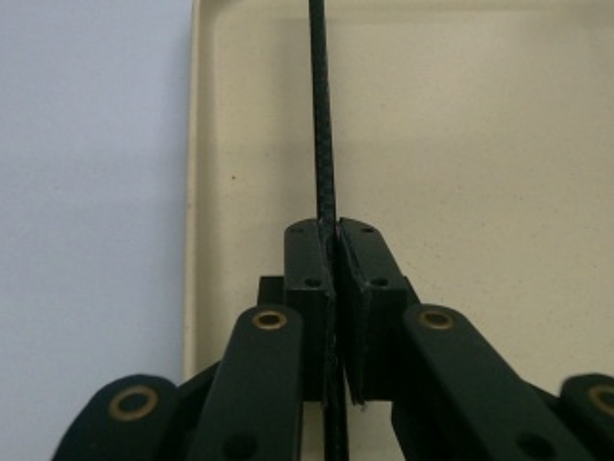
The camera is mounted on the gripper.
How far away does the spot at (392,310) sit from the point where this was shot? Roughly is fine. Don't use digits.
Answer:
seventy-six millimetres
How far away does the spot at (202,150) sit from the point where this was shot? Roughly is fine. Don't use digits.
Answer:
one hundred thirty-one millimetres
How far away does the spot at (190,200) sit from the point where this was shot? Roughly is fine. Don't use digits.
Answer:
one hundred twelve millimetres
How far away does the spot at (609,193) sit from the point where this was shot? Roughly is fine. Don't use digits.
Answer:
one hundred forty-six millimetres
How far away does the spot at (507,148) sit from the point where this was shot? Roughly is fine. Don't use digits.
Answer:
one hundred fifty-three millimetres
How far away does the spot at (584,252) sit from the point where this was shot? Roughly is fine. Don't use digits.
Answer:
one hundred thirty-one millimetres
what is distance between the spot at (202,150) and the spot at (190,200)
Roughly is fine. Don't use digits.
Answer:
twenty-six millimetres
